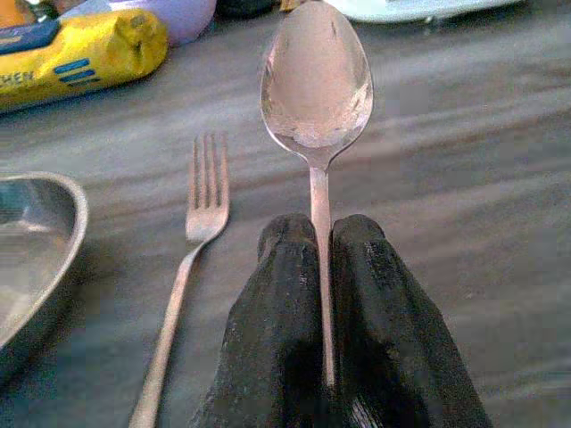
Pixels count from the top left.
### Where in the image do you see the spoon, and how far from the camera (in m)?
(315,85), 0.131 metres

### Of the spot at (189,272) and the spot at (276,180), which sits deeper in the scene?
Probably the spot at (276,180).

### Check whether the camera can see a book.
Nope

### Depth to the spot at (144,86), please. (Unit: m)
0.362 metres or so.

